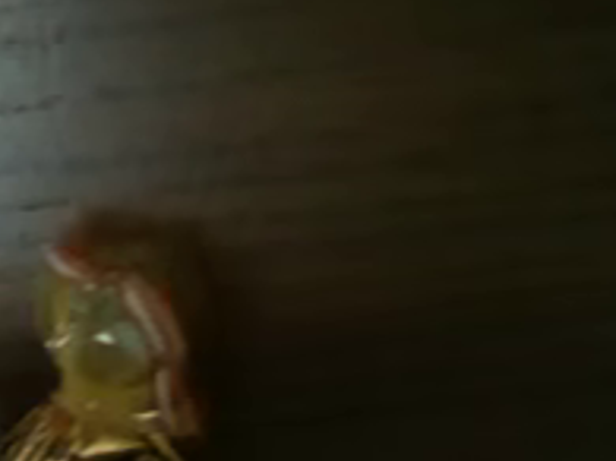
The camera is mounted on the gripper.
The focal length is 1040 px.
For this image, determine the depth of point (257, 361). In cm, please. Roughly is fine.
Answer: Roughly 11 cm
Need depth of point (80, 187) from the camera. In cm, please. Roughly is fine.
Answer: Roughly 10 cm
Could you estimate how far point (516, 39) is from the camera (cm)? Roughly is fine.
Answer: Roughly 11 cm
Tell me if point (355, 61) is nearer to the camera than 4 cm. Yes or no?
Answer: No
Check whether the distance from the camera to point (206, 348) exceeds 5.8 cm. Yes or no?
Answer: Yes
